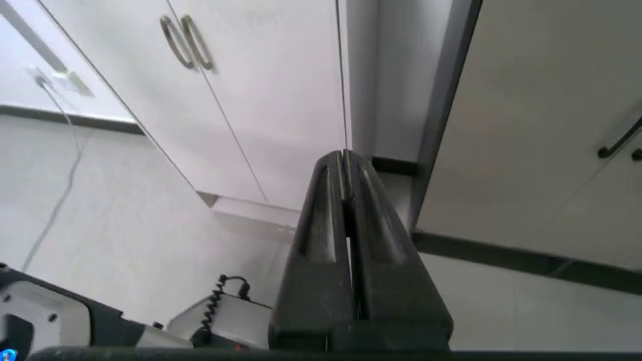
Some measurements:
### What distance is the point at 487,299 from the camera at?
962 mm

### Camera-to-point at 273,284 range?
1023 mm

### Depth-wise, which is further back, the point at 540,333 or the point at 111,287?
The point at 111,287

